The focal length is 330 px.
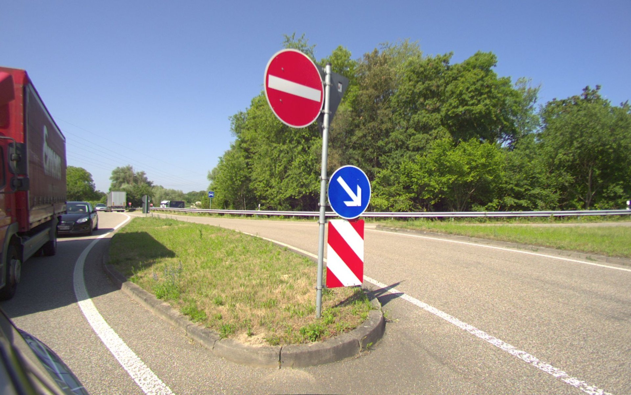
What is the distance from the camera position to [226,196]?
4074 cm

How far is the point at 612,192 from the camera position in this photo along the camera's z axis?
86.3 ft

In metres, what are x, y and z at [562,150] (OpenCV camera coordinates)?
(20.74, -3.62, 26.95)

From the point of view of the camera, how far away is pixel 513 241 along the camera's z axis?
988cm

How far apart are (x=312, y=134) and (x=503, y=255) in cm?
2620

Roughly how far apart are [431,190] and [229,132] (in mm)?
41687

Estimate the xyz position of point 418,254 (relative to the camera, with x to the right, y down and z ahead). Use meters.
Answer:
(2.80, 1.46, 8.52)

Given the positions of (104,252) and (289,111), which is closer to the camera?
(289,111)

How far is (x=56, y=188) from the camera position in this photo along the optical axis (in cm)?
877

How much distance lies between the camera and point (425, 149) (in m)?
32.8

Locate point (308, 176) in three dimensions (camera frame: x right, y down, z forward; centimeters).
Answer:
(-21, -184, 3164)

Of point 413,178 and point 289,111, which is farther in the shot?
point 413,178

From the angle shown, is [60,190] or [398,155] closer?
[60,190]

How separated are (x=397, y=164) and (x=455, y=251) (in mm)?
25691

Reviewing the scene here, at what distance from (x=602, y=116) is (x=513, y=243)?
77.9 feet

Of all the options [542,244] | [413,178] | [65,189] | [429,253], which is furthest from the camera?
[413,178]

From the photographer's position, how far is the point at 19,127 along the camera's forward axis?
5.34 meters

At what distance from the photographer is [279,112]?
9.68 feet

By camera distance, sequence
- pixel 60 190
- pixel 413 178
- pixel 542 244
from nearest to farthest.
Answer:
pixel 542 244, pixel 60 190, pixel 413 178

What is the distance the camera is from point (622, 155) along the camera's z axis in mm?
24696

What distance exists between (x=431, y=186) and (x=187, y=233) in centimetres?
2313

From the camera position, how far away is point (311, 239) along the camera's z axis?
476 inches

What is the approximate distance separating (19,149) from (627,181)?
37.1 metres
